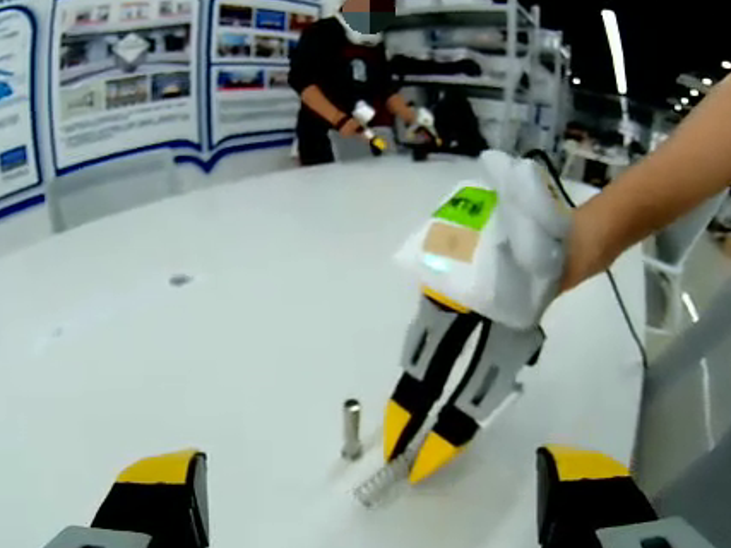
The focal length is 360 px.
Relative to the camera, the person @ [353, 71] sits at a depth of 55.4 inches.
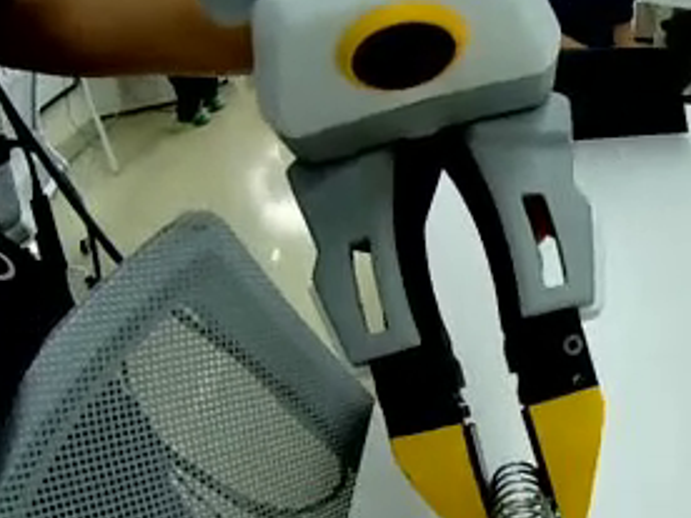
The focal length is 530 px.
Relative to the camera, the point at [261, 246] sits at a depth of 78.1 inches.
